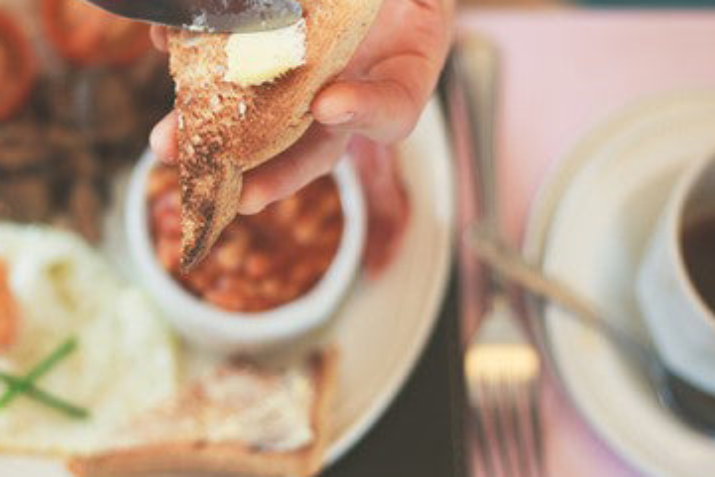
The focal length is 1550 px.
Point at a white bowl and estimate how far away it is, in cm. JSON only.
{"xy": [241, 322], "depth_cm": 55.9}
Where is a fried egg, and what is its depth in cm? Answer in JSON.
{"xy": [16, 334], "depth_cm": 58.2}
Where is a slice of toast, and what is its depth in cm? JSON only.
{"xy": [199, 58], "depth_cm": 47.9}
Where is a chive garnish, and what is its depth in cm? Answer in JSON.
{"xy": [30, 382], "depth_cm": 57.2}
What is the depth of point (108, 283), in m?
0.597
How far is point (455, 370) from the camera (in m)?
0.573
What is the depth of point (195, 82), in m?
0.481
